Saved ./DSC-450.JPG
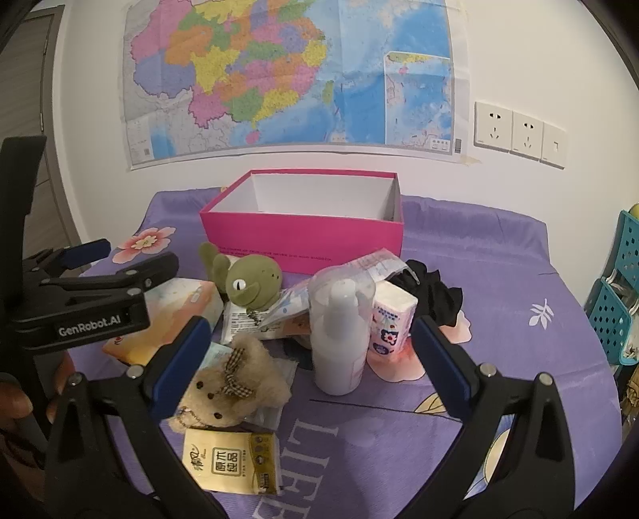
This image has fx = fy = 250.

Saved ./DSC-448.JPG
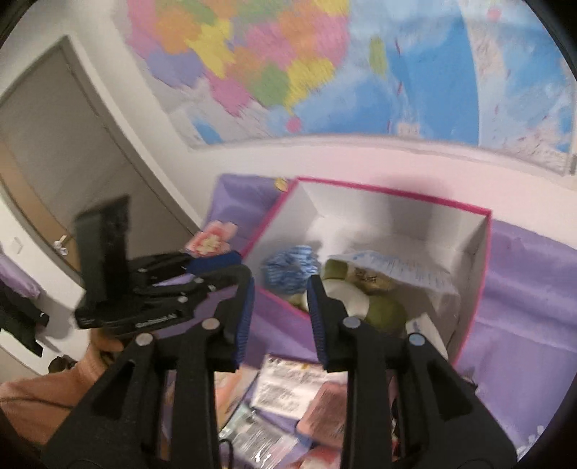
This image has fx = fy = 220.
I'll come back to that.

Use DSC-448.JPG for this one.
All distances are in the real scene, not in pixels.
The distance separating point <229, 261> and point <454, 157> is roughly 0.289 meters.
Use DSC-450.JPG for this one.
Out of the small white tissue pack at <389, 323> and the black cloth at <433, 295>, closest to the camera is the small white tissue pack.
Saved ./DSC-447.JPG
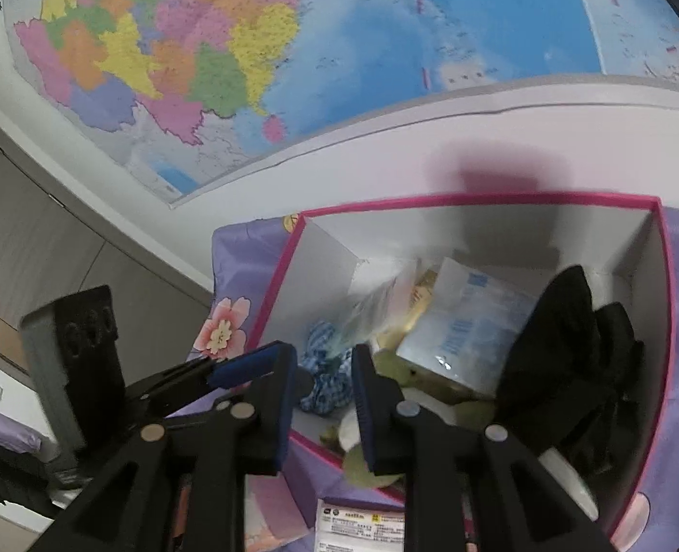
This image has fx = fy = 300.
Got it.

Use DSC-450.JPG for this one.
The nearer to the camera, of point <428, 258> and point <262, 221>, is point <262, 221>.
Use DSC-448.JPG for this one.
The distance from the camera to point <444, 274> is 0.228 meters.
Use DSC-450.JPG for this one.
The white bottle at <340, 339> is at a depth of 0.151 meters.
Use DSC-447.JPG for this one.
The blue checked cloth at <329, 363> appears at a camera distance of 0.268 meters.
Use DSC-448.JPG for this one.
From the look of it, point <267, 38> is 0.223 meters from the camera.
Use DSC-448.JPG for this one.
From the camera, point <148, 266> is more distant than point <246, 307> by 0.113 meters.
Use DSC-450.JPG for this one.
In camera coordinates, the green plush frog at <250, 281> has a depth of 0.246 meters.
